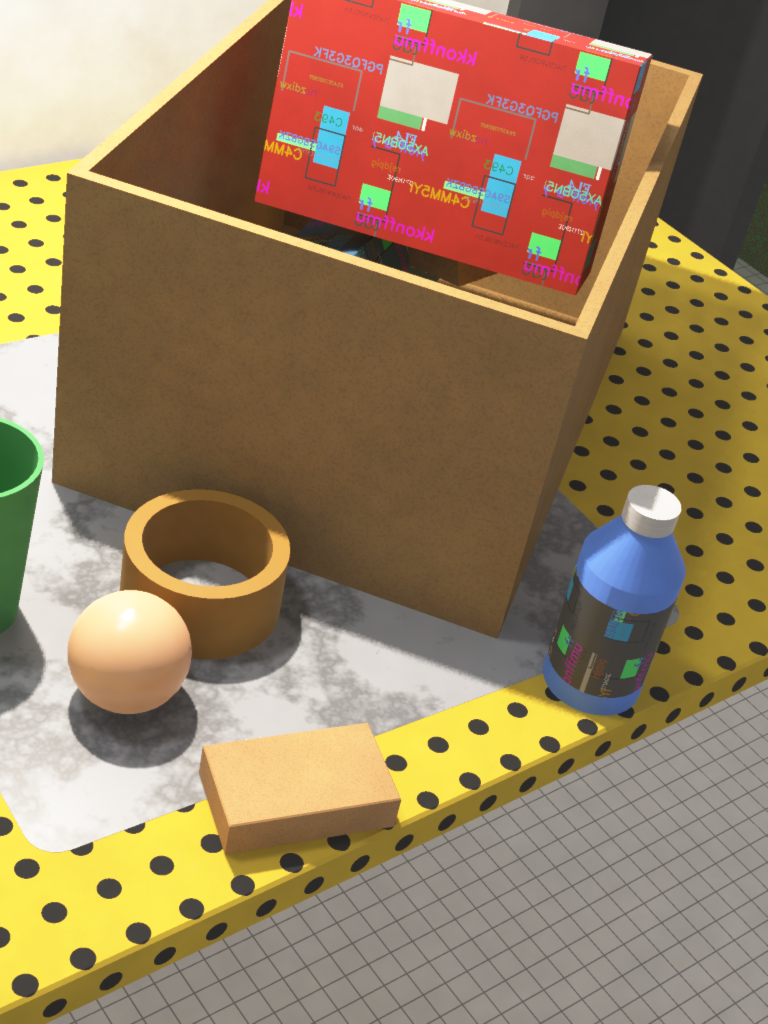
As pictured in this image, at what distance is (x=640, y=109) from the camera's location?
1158mm

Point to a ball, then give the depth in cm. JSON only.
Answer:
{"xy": [129, 652], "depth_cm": 82.6}

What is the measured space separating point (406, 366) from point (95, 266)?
0.618ft

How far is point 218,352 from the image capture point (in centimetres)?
91.0

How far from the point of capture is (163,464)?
97.1cm

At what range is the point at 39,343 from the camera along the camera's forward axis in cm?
112.4

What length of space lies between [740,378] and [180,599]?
1.837 feet

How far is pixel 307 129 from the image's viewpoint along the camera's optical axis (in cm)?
103.2

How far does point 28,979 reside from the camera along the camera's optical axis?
73.4cm

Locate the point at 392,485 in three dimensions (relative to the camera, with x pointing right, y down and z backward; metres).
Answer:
(0.005, -0.015, -0.925)

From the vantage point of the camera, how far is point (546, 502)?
996 mm

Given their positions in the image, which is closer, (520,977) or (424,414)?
(424,414)

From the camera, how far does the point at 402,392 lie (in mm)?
886

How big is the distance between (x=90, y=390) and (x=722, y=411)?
1.650 feet

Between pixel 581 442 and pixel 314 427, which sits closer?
pixel 314 427

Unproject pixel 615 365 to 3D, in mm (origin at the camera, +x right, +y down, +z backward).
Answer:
(180, -114, -1233)

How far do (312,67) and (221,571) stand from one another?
1.079 feet
